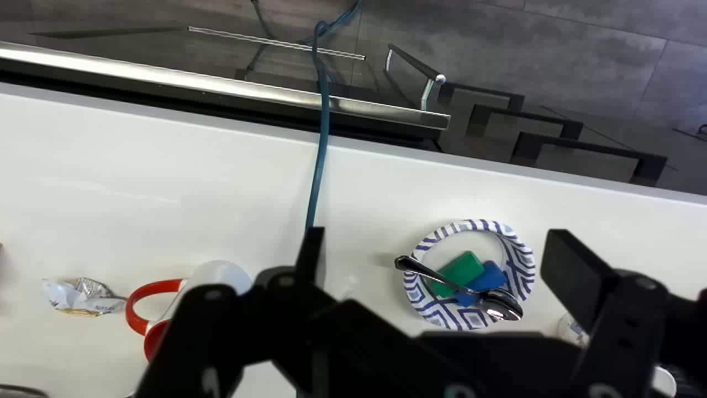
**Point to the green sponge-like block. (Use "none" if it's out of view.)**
(461, 272)

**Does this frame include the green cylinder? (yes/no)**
no

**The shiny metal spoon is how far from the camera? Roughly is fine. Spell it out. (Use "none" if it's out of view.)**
forty-seven centimetres

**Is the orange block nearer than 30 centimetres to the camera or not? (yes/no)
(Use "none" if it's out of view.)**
none

